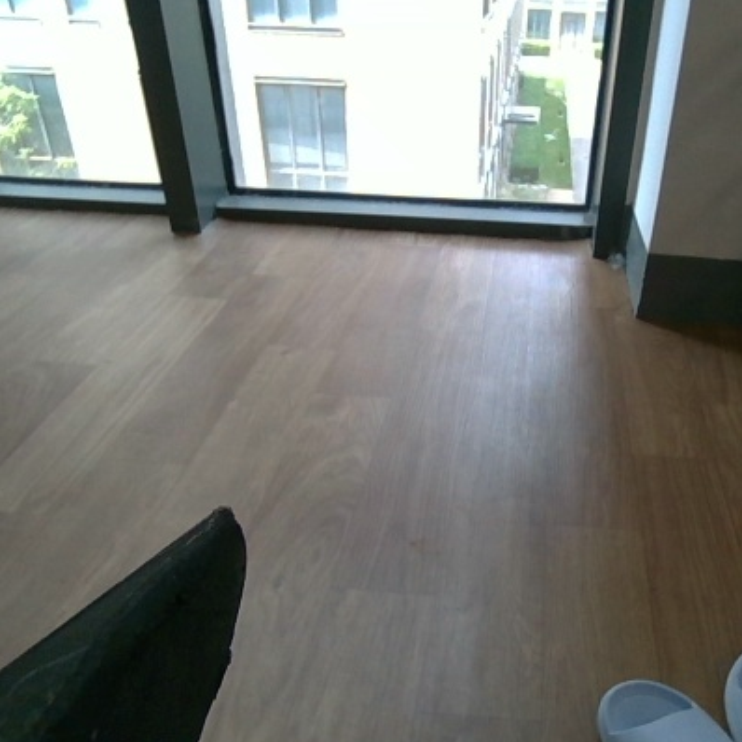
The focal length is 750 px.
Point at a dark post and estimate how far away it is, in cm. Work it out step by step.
Pixel: (157, 71)
Edges: (140, 80), (208, 67)
Size in pixels = sqrt((208 - 140)^2 + (80 - 67)^2) = 69 px
Physical size: about 14.4 cm
Depth = focal length * physical size / size in pixels = 750 * 14.4 / 69 = 156.5 cm
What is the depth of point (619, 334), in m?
1.18
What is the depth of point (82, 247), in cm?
150.8
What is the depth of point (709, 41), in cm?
102.6
